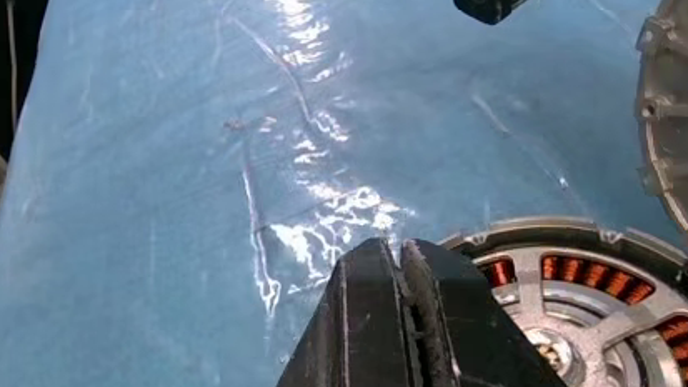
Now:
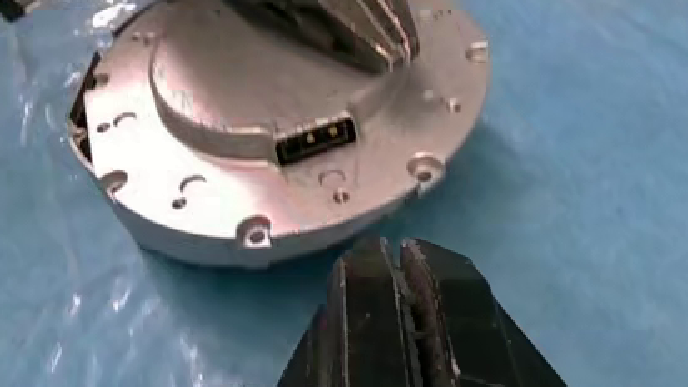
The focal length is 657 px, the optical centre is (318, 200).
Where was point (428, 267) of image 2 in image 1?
on the gripper
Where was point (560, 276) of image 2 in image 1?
out of view
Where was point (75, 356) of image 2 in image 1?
out of view
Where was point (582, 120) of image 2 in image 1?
out of view
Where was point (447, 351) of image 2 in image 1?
on the gripper
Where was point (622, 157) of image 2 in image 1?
out of view
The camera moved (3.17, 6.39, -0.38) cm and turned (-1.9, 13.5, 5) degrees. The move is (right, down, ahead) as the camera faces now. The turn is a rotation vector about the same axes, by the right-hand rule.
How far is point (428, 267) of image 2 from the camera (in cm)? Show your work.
Match in image 1: it moves with the camera, so can't triangulate
Estimated depth: about 8.2 cm
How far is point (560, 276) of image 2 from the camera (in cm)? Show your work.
Match in image 1: out of view, so can't triangulate
Estimated depth: about 14.2 cm
